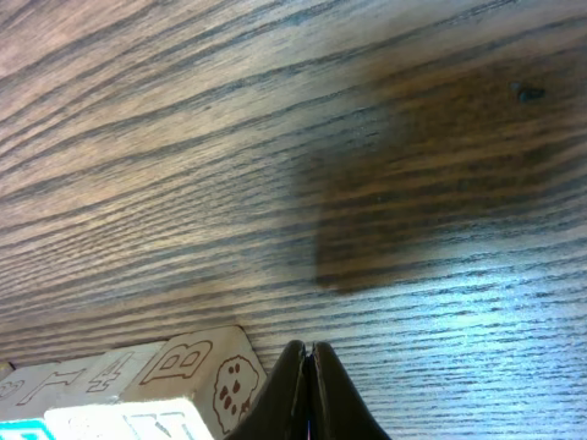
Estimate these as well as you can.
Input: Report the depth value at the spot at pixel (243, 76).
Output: Approximately 9.3 centimetres
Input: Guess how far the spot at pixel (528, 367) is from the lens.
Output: Approximately 9.9 centimetres
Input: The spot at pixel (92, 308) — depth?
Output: Approximately 14.3 centimetres
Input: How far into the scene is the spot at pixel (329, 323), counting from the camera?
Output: Approximately 11.3 centimetres
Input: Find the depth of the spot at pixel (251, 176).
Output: Approximately 10.3 centimetres
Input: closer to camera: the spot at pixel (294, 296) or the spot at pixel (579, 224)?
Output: The spot at pixel (579, 224)
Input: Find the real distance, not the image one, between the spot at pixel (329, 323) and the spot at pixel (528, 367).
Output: Approximately 5.3 centimetres
